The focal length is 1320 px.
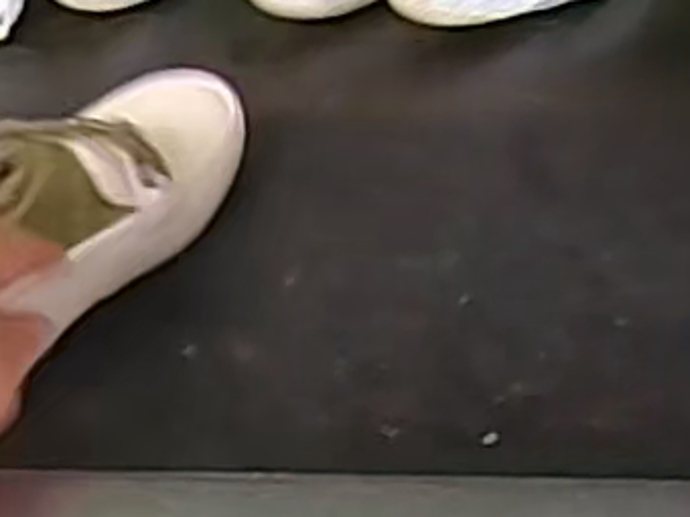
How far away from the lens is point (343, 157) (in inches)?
28.00

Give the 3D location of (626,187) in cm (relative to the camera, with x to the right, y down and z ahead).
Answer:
(14.4, -3.6, 69.3)

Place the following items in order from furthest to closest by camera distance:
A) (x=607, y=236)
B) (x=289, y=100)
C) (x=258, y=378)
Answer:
(x=289, y=100), (x=607, y=236), (x=258, y=378)

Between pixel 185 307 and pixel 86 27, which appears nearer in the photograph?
pixel 185 307

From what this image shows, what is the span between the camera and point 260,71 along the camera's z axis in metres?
0.797

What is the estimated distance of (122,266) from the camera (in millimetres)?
577

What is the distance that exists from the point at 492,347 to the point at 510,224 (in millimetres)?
92

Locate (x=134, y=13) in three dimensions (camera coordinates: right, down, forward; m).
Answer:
(-0.130, -0.152, 0.820)

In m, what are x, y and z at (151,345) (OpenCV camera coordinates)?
(-0.085, 0.038, 0.577)

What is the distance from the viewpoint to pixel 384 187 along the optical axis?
2.251ft

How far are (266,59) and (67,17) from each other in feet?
0.402

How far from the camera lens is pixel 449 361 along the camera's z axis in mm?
583

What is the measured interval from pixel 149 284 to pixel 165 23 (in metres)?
0.267

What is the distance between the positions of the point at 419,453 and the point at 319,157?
22.1cm

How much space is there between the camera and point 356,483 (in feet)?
1.544

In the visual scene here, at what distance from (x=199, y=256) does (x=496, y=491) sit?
0.220 metres

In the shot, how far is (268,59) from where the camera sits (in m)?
0.811

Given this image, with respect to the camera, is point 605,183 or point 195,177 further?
point 605,183

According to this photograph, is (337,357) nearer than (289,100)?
Yes

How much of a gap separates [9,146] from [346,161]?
0.743ft

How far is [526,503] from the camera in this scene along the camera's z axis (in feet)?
1.514

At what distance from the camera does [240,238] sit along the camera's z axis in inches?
25.39

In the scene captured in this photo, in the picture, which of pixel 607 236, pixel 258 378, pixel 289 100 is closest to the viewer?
pixel 258 378
